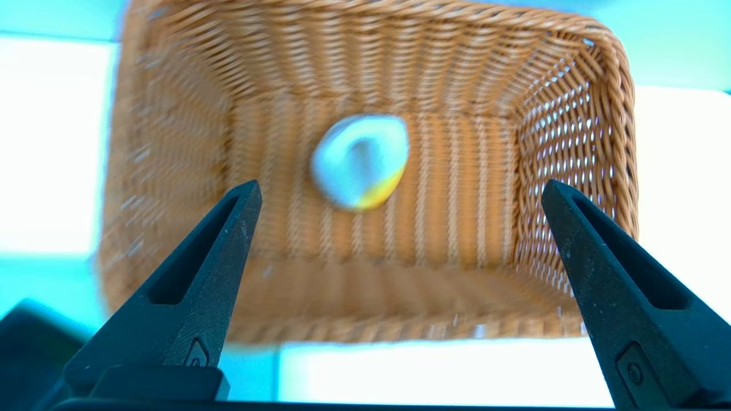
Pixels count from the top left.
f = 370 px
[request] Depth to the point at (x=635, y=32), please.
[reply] 26 centimetres.
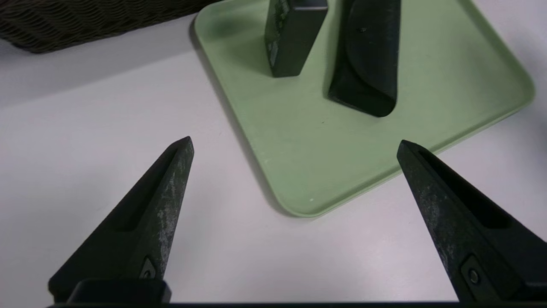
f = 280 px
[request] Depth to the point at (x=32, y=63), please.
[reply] 28 centimetres.
